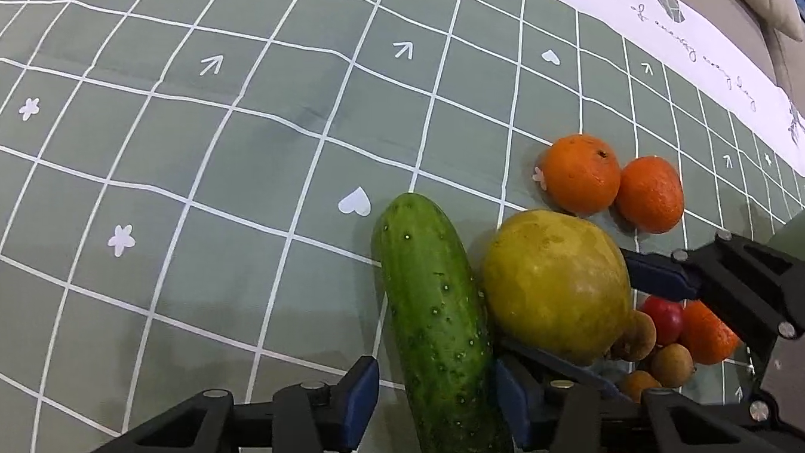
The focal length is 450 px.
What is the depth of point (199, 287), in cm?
16.1
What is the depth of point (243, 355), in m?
0.162
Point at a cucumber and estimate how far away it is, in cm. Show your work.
Position in the image: (435, 314)
Opposite edges: (398, 355), (489, 334)
Apparent size = sqrt((489 - 398)^2 + (355 - 334)^2) = 93 px
Real size ≈ 3.2 cm
Depth = focal length * real size / apparent size = 450 * 3.2 / 93 = 15.5 cm
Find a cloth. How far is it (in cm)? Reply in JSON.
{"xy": [195, 129], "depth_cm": 17.6}
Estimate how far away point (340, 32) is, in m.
0.217
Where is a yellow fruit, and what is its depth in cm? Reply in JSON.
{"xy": [554, 279], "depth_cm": 15.8}
